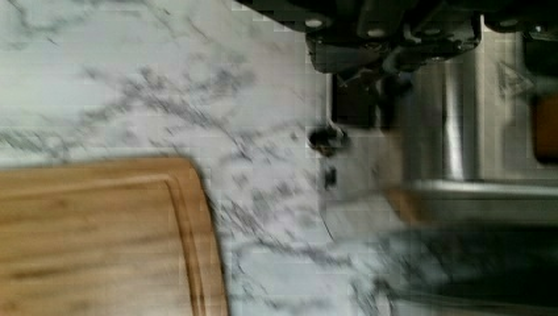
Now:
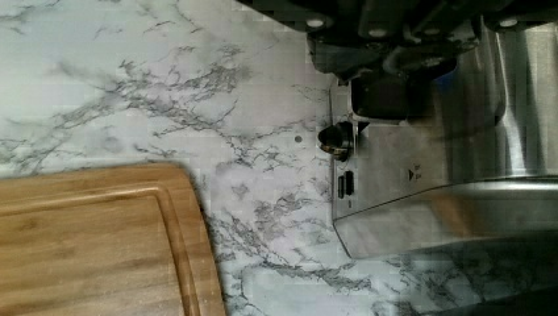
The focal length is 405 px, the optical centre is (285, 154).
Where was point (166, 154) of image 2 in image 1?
[176, 148]
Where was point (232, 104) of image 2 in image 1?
[236, 106]
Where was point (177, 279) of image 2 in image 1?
[183, 253]
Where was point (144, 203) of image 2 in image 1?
[156, 189]
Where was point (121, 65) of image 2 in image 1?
[140, 71]
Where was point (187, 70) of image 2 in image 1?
[198, 77]
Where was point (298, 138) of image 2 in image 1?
[293, 136]
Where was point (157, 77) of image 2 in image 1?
[171, 82]
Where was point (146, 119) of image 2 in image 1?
[160, 117]
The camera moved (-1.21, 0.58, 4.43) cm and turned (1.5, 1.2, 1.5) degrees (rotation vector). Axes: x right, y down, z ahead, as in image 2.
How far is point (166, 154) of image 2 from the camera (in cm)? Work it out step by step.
Same point in image 1: (176, 148)
Lens distortion: small
Without the rotation = (176, 148) rotated by (-1.5, -1.2, -1.5) degrees = (167, 162)
Disparity in y = 162 - 154 = 8 px, too small to triangulate
Estimated depth ≈ 31.5 cm
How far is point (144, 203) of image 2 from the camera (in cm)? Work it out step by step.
Same point in image 1: (156, 189)
Lens distortion: small
Without the rotation = (156, 189) rotated by (-1.5, -1.2, -1.5) degrees = (147, 204)
Disparity in x = 147 - 144 = 3 px, too small to triangulate
Estimated depth ≈ 28.4 cm
